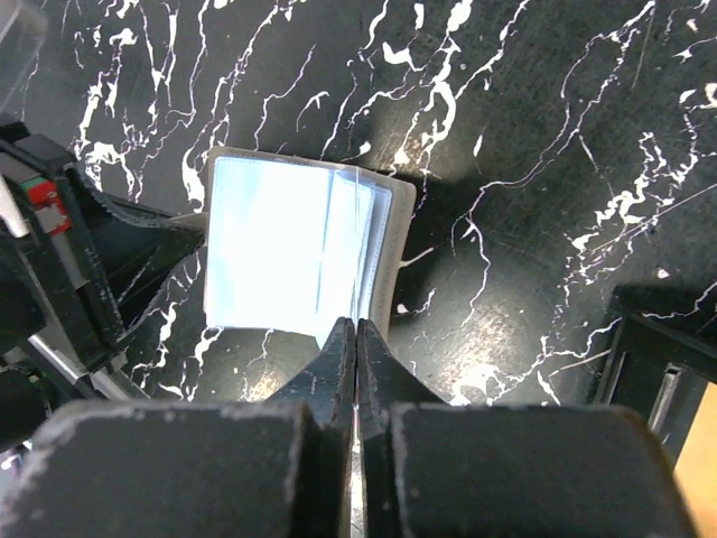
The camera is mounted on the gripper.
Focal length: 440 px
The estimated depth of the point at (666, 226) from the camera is 8 in.
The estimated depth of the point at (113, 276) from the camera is 8 in.
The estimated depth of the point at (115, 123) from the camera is 12 in.
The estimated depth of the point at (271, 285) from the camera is 10 in.
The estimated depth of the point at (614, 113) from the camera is 7 in.
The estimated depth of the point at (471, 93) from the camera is 8 in.
